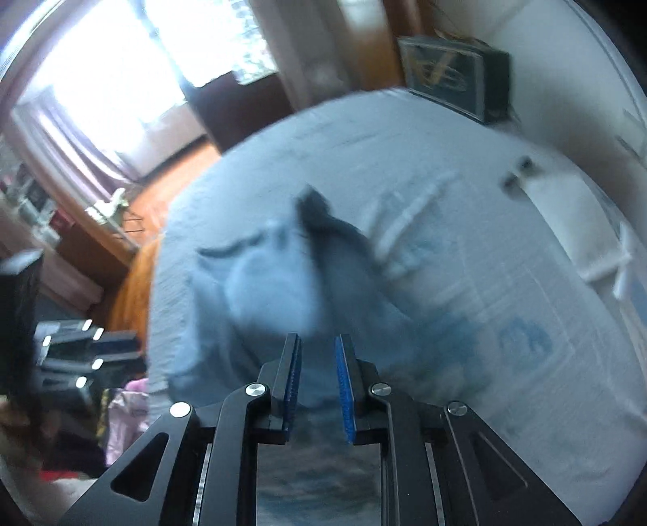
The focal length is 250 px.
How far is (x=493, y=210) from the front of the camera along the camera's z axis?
0.26 meters

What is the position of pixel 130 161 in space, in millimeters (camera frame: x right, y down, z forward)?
(-2684, -1599, 2476)

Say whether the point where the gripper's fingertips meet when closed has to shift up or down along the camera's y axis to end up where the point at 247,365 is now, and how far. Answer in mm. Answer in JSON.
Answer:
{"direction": "down", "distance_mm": 46}

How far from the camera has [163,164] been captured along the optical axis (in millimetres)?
2793

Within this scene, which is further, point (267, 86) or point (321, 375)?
point (267, 86)

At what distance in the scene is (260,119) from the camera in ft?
4.20

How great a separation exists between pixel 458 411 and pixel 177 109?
11.569 feet

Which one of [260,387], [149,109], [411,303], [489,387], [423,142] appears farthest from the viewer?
[149,109]

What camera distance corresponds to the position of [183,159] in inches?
107.27

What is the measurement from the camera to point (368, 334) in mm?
203

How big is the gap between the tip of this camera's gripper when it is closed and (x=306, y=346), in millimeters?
70

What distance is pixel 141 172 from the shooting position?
2.70m

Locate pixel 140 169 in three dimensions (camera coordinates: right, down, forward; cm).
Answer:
(-259.3, -151.5, 265.7)

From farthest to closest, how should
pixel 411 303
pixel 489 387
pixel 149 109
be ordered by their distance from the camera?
1. pixel 149 109
2. pixel 411 303
3. pixel 489 387

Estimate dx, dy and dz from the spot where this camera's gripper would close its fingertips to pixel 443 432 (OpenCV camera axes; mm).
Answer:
(38, 13, -70)

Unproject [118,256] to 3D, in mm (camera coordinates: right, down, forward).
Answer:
(-1950, -170, 1813)

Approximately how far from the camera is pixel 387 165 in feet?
1.17

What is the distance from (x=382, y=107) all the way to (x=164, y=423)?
63.6 centimetres

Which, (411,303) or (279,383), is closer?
(279,383)

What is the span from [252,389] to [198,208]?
19.57 inches

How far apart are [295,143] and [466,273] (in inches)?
16.89

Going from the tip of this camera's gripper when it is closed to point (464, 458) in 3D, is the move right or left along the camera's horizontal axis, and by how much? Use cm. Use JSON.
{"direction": "right", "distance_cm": 3.7}

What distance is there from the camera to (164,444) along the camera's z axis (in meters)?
0.05

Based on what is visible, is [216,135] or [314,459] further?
[216,135]

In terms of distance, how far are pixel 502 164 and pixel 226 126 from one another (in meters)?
1.52

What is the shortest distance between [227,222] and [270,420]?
1.290 ft

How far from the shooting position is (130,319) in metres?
1.53
